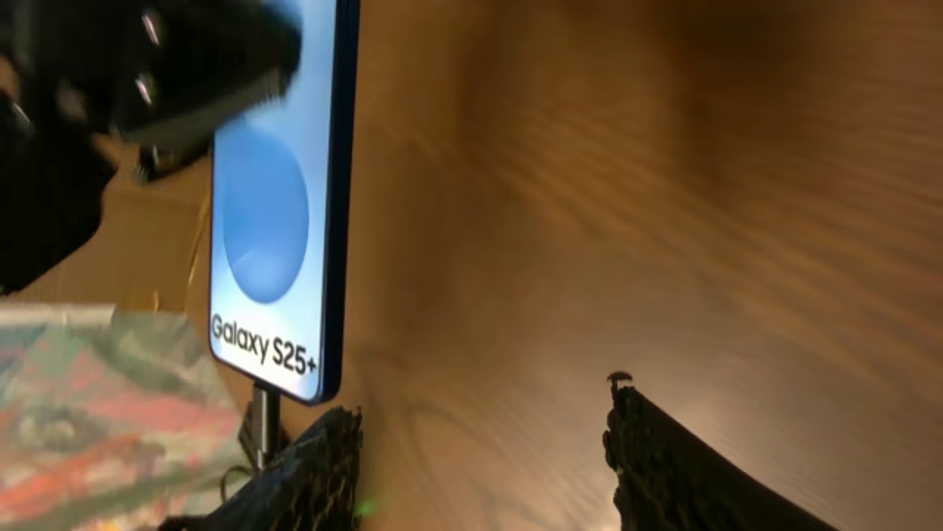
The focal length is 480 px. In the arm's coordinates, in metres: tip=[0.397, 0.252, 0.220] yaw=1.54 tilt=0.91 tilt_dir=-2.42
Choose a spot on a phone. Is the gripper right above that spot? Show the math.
Phone: at (283, 148)
Going straight down, the gripper lands at: (738, 386)
Error right in the picture ~ -0.067 m
Error up in the picture ~ 0.077 m
Picture right, in the arm's axes = (cos(yaw), sin(yaw)) = (cos(1.54), sin(1.54)) = (0.031, 1.000)
Picture up, in the arm's axes = (-sin(yaw), cos(yaw)) = (-1.000, 0.031)
Move = error right * picture right + error up * picture up = -0.067 * (0.031, 1.000) + 0.077 * (-1.000, 0.031) = (-0.079, -0.065) m
Target = tip + move = (0.397, 0.252) + (-0.079, -0.065) = (0.318, 0.187) m
Length of the move = sqrt((-0.079)**2 + (-0.065)**2) = 0.102 m
Lined up (within 0.02 m)? 0.102 >= 0.02, so no
